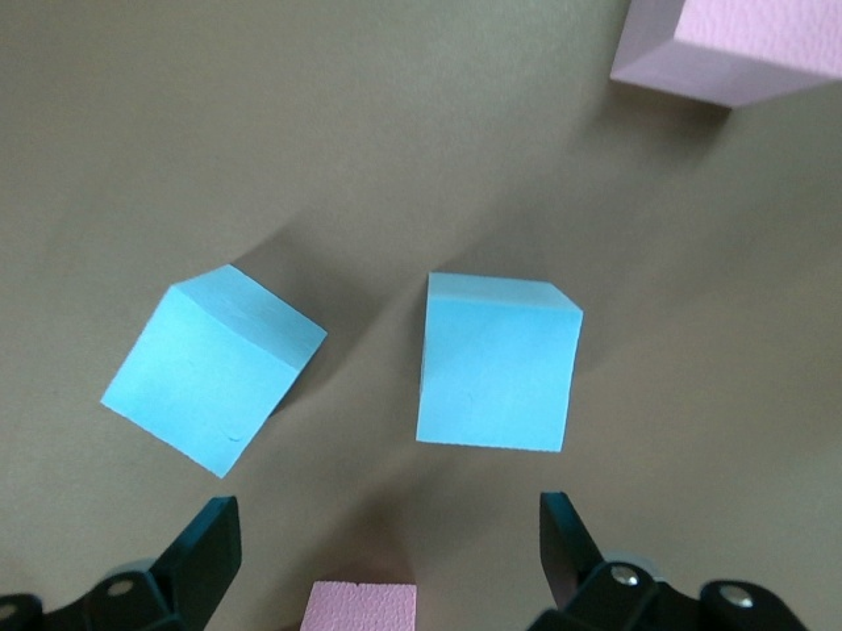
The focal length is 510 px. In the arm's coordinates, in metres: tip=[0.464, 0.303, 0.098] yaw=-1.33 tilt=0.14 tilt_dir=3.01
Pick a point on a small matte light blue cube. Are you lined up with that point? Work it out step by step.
Small matte light blue cube: pixel (220, 351)
Spot straight below the gripper: (410, 385)
Error right in the picture: about -0.070 m
Error up in the picture: about 0.038 m
Picture right, in the arm's axes = (cos(yaw), sin(yaw)) = (cos(-1.33), sin(-1.33)) = (0.238, -0.971)
Picture up, in the arm's axes = (-sin(yaw), cos(yaw)) = (0.971, 0.238)
Move = error right * picture right + error up * picture up = -0.070 * (0.238, -0.971) + 0.038 * (0.971, 0.238) = (0.020, 0.077) m
Goal = tip + move = (0.464, 0.303) + (0.020, 0.077) = (0.484, 0.380) m
Distance to move = sqrt(0.020^2 + 0.077^2) = 0.080 m
Lined up (within 0.02 m)? 0.080 >= 0.02, so no
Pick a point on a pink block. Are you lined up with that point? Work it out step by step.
Pink block: pixel (340, 605)
Spot straight below the gripper: (410, 385)
Error right in the picture: about -0.042 m
Error up in the picture: about -0.128 m
Picture right, in the arm's axes = (cos(yaw), sin(yaw)) = (cos(-1.33), sin(-1.33)) = (0.238, -0.971)
Picture up, in the arm's axes = (-sin(yaw), cos(yaw)) = (0.971, 0.238)
Move = error right * picture right + error up * picture up = -0.042 * (0.238, -0.971) + (-0.128) * (0.971, 0.238) = (-0.134, 0.010) m
Goal = tip + move = (0.464, 0.303) + (-0.134, 0.010) = (0.330, 0.313) m
Distance to move = sqrt((-0.134)^2 + 0.010^2) = 0.134 m
Lined up (within 0.02 m)? 0.134 >= 0.02, so no
